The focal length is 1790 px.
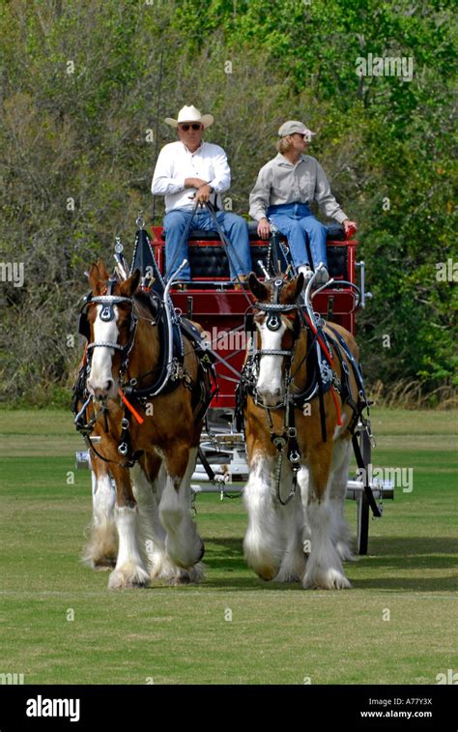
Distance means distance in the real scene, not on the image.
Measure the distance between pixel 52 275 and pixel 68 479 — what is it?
17298 mm

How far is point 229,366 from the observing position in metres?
13.0

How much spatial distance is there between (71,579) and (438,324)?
3126cm

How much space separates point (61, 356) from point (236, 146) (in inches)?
263

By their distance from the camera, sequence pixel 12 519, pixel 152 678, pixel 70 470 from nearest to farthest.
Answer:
pixel 152 678 → pixel 12 519 → pixel 70 470

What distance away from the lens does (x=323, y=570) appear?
11328 mm

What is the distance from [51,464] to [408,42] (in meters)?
28.3

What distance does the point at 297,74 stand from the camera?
1902 inches

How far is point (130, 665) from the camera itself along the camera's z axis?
848 centimetres

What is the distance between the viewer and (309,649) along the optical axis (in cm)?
897

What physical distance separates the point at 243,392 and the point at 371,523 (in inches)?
203

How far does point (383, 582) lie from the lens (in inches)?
465

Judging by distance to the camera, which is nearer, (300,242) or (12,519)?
(300,242)

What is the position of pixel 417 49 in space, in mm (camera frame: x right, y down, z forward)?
(5237, -8759, 49500)

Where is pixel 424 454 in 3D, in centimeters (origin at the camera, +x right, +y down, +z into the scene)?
(285, 130, 2602)

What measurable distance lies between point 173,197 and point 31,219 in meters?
24.9

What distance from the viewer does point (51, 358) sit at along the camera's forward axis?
3759 cm

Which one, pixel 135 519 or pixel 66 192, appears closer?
pixel 135 519

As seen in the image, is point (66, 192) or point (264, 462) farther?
point (66, 192)

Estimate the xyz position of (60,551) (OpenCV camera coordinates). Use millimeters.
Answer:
(-1301, 1432, 13781)

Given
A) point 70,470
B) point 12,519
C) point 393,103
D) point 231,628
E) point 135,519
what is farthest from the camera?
point 393,103

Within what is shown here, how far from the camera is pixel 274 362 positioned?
10891mm

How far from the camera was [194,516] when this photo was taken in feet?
53.9
